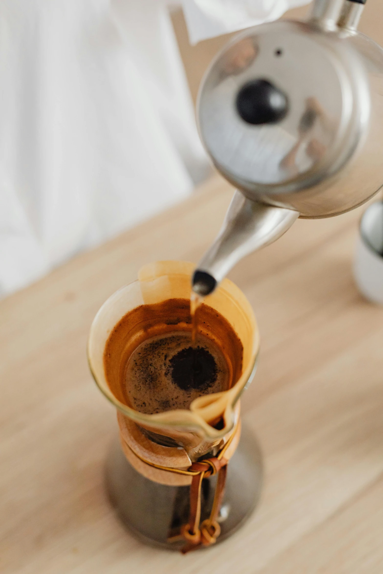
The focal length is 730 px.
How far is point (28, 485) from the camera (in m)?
0.680
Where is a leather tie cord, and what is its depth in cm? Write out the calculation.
Position in the image: (194, 515)
Endpoints: (193, 549), (237, 422)
Span in pixels = sqrt((237 - 193)**2 + (549 - 422)**2) = 134 px
Real span ~ 11.1 cm
Distance from the camera = focal length * real span / span in pixels = 730 * 11.1 / 134 = 60.5 cm
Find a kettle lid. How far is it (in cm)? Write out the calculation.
Position in the image: (283, 107)
Endpoints: (218, 167), (349, 45)
Span in pixels = sqrt((349 - 218)**2 + (167 - 45)**2) = 179 px
Real span ~ 10.8 cm
Distance from the camera = focal length * real span / span in pixels = 730 * 10.8 / 179 = 44.0 cm
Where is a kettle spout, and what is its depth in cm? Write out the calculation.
Position in the image: (240, 239)
Endpoints: (192, 286), (274, 207)
Span in pixels = sqrt((274 - 192)**2 + (286 - 207)**2) = 114 px
Real span ~ 7.5 cm
Distance from the camera = focal length * real span / span in pixels = 730 * 7.5 / 114 = 48.0 cm
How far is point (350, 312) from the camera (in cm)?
78.1
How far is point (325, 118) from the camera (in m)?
0.433
